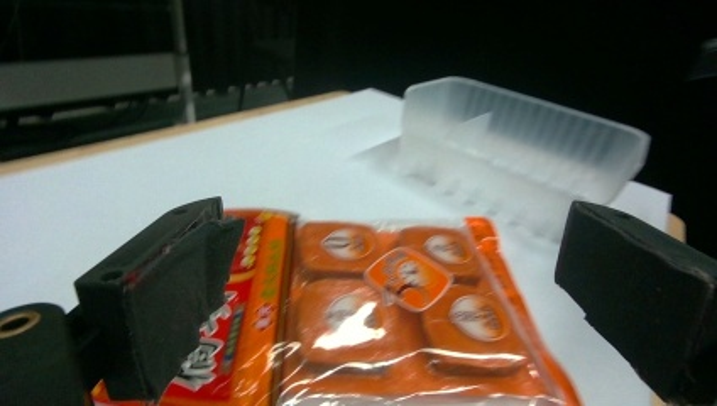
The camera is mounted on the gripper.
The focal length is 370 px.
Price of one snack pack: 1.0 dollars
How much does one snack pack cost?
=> One snack pack costs 1.0 dollars.
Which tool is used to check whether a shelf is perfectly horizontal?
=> A spirit level
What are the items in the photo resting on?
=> They are resting on a table with a white top.
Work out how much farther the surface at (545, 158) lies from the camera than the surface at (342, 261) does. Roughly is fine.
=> 8 inches.
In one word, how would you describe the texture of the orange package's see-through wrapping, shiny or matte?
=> Shiny
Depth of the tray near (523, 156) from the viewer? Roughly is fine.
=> 19 inches.
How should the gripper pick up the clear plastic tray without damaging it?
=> Grip it gently by its walls, because thin plastic can bend or crack if squeezed hard.
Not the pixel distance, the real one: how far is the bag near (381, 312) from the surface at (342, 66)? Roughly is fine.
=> 58 inches.
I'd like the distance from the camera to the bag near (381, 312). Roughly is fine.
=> 9 inches.
